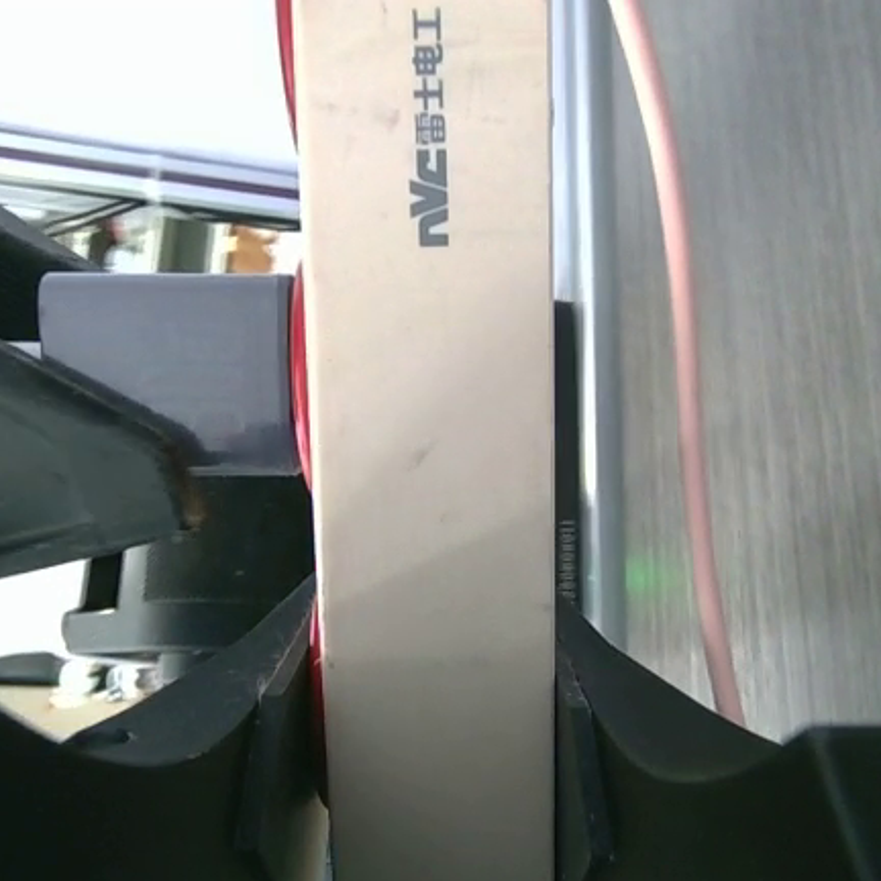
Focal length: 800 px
1. Which border of the image, left or right, is farther from the plug @ (x=174, y=368)?
right
2. If the strip @ (x=431, y=408) were moved halfway toward the plug @ (x=174, y=368), would it then be left of the plug @ (x=174, y=368) in the camera's view?
no
